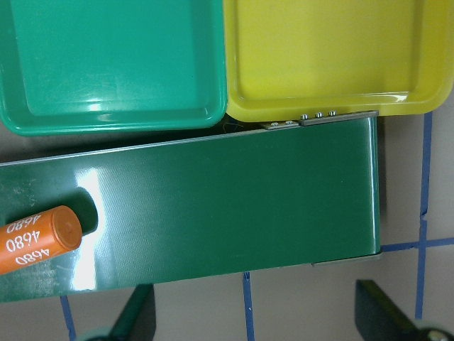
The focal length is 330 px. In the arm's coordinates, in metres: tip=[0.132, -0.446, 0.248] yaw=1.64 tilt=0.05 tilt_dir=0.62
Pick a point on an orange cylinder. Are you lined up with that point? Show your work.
Orange cylinder: pixel (43, 236)
Spot straight below the gripper: (235, 198)
Gap right in the image ≈ -0.186 m
Gap up in the image ≈ -0.025 m
Image right, in the arm's axes = (cos(yaw), sin(yaw)) = (cos(1.64), sin(1.64)) = (-0.069, 0.998)
Image up, in the arm's axes = (-sin(yaw), cos(yaw)) = (-0.998, -0.069)
Move = gap right × image right + gap up × image up = -0.186 × (-0.069, 0.998) + (-0.025) × (-0.998, -0.069) = (0.038, -0.184) m
Target = tip + move = (0.132, -0.446) + (0.038, -0.184) = (0.170, -0.630) m
Length of the move = √(0.038² + (-0.184)²) = 0.188 m
Lined up (within 0.02 m)? 0.188 ≥ 0.02, so no
